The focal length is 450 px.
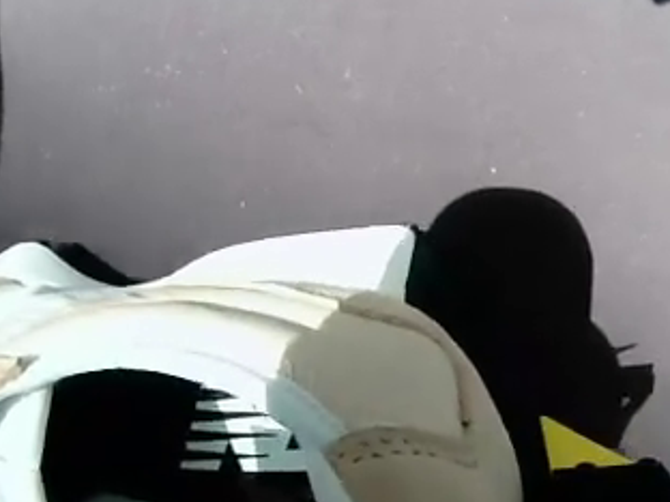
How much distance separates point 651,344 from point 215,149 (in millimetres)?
201

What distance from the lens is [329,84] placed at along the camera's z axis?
15.9 centimetres

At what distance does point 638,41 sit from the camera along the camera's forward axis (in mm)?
141

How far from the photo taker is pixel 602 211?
0.155 m

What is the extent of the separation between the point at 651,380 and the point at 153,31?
26.9 cm

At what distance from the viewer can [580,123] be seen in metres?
0.150

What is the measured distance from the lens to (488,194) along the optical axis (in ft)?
0.521

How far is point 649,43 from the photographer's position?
0.141 m

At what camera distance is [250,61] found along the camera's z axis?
16.1 cm

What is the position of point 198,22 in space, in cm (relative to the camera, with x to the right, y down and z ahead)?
(-6.2, -8.7, 16.0)

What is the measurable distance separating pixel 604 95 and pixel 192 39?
167 millimetres

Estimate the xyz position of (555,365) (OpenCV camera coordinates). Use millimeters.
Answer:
(88, 49, 166)

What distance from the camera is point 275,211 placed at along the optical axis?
168mm

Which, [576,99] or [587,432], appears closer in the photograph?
[576,99]

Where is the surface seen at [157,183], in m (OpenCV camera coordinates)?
(-0.073, -0.026, 0.172)

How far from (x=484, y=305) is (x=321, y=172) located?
7.9 centimetres

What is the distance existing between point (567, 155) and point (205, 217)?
0.142m

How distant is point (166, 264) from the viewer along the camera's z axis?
0.176 m

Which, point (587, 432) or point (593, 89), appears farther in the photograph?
point (587, 432)

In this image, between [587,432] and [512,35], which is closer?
[512,35]

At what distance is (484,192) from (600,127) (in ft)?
0.180
